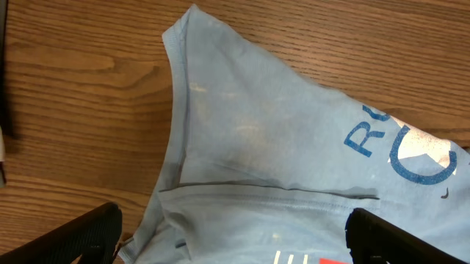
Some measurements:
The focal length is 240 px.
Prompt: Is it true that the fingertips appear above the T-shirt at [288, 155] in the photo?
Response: No.

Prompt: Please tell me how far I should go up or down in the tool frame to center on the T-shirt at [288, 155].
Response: You'd move 1.6 inches down.

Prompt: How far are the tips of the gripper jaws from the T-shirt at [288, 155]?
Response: Something like 5.1 inches.

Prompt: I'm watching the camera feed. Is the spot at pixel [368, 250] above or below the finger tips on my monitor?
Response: In the shot, the spot at pixel [368, 250] is below the finger tips.

